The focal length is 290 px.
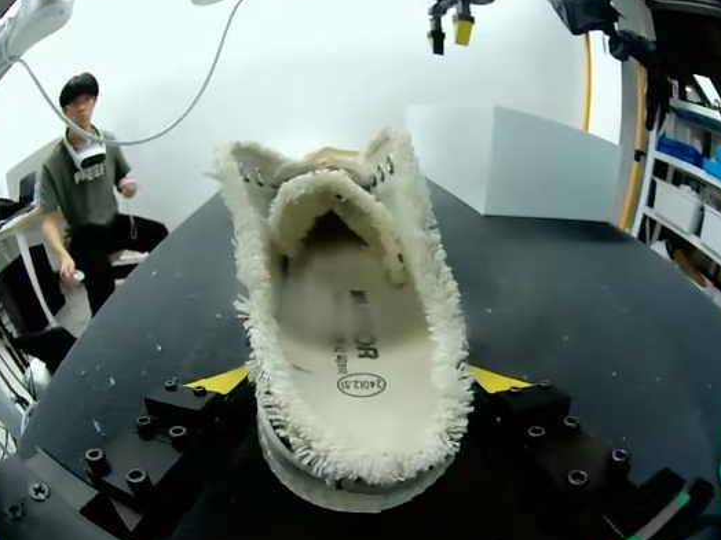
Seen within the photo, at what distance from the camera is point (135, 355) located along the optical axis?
0.128m

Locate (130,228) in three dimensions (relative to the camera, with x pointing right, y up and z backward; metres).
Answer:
(-1.040, 0.185, -1.005)

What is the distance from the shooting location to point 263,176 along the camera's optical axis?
0.468ft

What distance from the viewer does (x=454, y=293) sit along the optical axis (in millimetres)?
98

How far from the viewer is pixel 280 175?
163mm

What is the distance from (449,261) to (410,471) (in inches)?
7.58

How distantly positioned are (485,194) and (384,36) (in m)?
1.346

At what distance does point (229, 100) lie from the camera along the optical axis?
3.968ft

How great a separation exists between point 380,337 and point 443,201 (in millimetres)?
315

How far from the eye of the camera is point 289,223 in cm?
13.1

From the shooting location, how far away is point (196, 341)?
0.144 metres

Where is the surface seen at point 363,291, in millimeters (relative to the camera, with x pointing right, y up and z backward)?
(2, -11, -144)

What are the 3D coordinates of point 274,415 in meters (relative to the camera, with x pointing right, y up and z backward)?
(-0.024, -0.040, -0.071)

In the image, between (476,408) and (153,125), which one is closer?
(476,408)

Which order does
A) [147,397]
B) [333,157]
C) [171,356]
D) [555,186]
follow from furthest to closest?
[555,186] → [333,157] → [171,356] → [147,397]

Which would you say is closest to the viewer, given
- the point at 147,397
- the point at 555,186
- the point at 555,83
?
the point at 147,397

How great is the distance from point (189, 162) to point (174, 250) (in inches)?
56.39

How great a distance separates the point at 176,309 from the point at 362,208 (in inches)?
5.60

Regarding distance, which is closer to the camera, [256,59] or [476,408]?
[476,408]

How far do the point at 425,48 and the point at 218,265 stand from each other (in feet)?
5.071

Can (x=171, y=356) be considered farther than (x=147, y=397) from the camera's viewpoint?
Yes

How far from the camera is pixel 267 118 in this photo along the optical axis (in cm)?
129.2

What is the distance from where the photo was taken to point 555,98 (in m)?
1.255
